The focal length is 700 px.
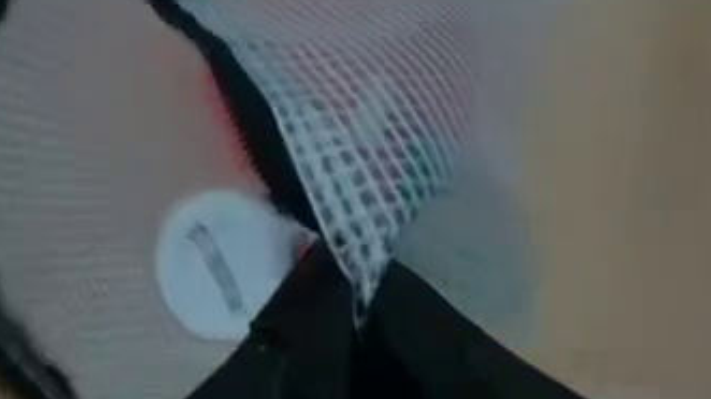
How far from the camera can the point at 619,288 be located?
0.334m

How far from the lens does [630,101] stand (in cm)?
35.5

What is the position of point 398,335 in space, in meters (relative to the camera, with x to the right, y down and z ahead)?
(0.004, 0.015, 0.078)

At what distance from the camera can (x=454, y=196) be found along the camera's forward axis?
0.338m

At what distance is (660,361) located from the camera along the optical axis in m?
0.329

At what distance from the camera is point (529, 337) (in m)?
0.327

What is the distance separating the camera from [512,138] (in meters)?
0.348

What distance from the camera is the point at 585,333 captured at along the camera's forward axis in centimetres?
32.9

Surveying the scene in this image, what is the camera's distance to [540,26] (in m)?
0.362

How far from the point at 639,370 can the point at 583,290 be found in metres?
0.041

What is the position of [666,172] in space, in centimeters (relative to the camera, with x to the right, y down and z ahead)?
(14.8, -1.4, 34.8)

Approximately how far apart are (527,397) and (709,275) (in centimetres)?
31.1

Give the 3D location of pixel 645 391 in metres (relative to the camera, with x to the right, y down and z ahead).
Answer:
(0.127, 0.084, 0.325)

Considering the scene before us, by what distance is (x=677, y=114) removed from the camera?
355 millimetres
